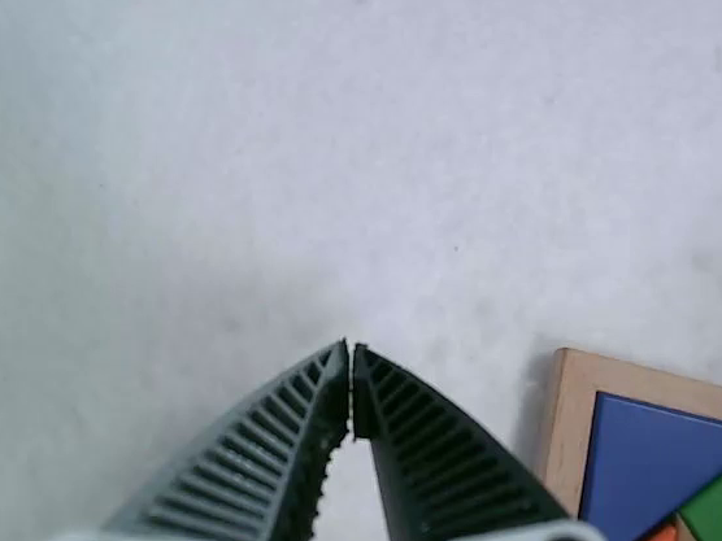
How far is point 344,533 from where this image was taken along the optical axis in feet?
0.489

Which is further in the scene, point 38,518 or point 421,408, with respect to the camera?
point 38,518

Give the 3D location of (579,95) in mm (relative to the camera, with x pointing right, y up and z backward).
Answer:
(66, 53, -176)

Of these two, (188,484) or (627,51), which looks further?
(627,51)

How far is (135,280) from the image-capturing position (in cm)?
15.7

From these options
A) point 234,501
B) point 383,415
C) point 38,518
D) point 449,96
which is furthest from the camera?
point 449,96

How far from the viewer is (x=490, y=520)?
83mm

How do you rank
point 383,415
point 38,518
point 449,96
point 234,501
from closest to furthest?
point 234,501 < point 383,415 < point 38,518 < point 449,96

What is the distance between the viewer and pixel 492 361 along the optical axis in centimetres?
16.0

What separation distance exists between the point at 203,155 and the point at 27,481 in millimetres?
93

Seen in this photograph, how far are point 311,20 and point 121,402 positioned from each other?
0.118 m

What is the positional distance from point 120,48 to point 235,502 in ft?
0.440

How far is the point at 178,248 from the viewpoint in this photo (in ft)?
0.521

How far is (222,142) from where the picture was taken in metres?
0.164

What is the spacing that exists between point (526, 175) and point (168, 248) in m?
0.103

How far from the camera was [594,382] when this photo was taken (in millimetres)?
155

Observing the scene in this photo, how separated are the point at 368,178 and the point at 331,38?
44 mm

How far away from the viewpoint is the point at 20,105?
160mm

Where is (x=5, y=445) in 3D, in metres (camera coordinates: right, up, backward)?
(-0.088, -0.043, -0.149)

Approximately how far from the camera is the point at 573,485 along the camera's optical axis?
5.91 inches

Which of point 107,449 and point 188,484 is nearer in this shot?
point 188,484

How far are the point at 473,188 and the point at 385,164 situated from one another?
0.026 metres

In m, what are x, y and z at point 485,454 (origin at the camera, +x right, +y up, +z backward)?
(0.019, -0.028, -0.093)
